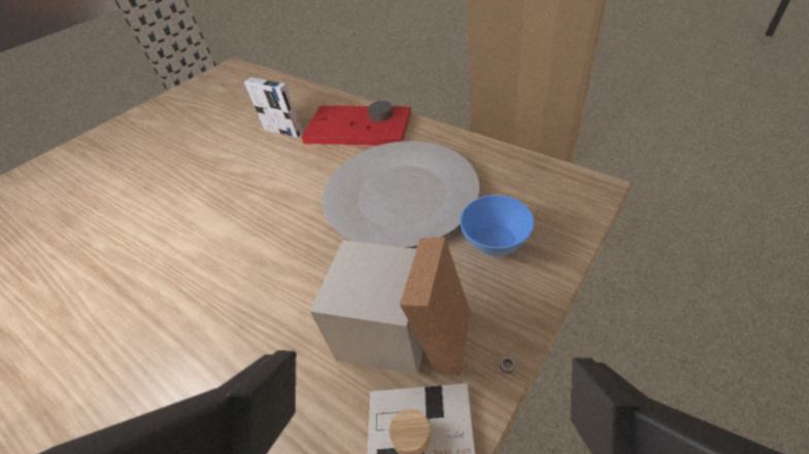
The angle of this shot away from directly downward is 43 degrees.
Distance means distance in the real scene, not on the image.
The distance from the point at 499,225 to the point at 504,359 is 20.9 cm.
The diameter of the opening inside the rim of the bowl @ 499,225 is 9.5 cm.
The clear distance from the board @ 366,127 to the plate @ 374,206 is 1.1 cm.
